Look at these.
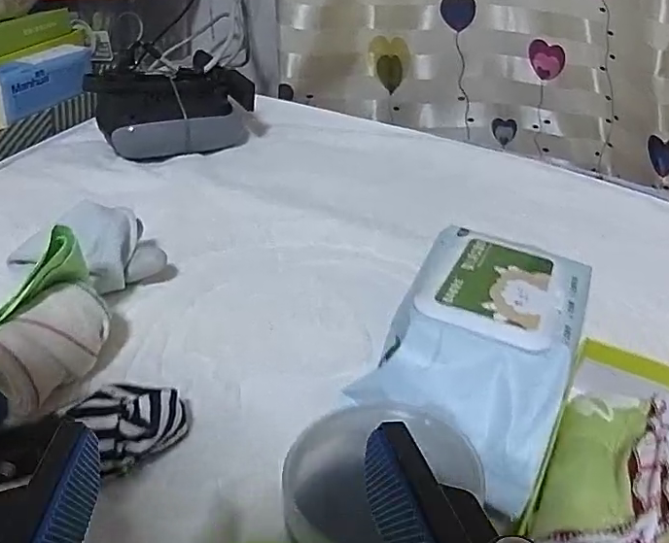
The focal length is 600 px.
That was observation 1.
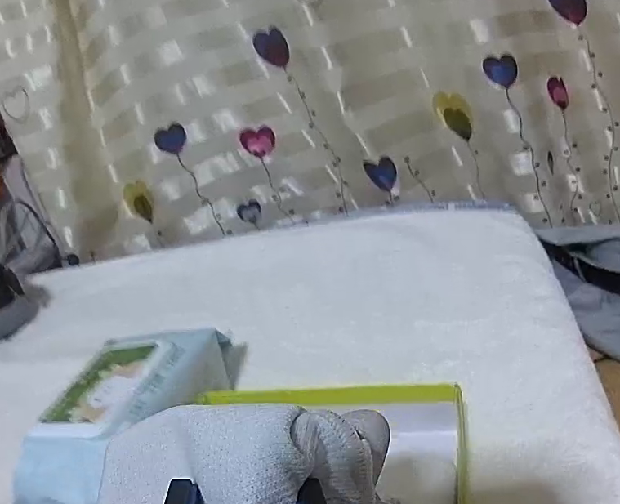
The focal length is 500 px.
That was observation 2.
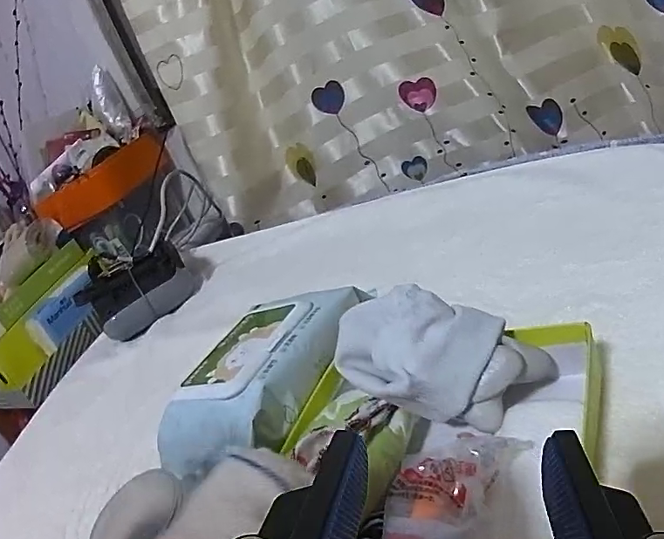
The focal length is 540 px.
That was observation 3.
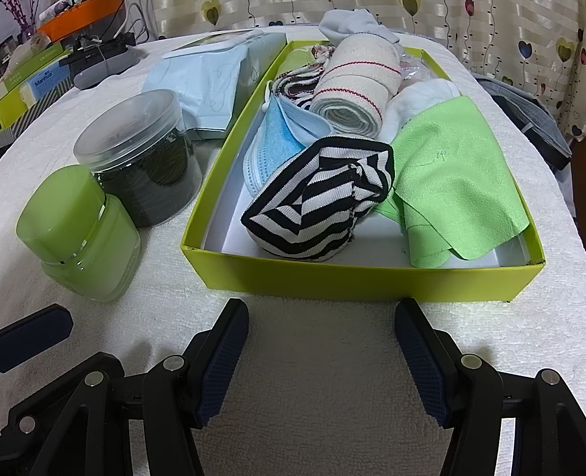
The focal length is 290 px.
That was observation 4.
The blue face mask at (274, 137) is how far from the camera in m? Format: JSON {"estimate_m": 0.151}
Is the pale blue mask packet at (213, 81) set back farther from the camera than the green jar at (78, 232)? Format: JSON {"estimate": true}
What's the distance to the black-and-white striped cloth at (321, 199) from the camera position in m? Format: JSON {"estimate_m": 0.112}
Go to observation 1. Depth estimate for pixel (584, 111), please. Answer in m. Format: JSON {"estimate_m": 0.706}
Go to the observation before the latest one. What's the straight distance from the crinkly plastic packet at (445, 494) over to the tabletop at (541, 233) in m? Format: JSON {"estimate_m": 0.265}
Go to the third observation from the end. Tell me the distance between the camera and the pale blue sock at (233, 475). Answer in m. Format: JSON {"estimate_m": 0.103}
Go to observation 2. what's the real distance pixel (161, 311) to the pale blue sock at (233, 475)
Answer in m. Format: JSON {"estimate_m": 0.392}
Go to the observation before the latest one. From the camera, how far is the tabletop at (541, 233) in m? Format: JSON {"estimate_m": 0.391}
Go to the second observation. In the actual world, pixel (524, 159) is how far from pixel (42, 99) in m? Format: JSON {"estimate_m": 0.677}
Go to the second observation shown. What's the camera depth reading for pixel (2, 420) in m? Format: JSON {"estimate_m": 0.374}
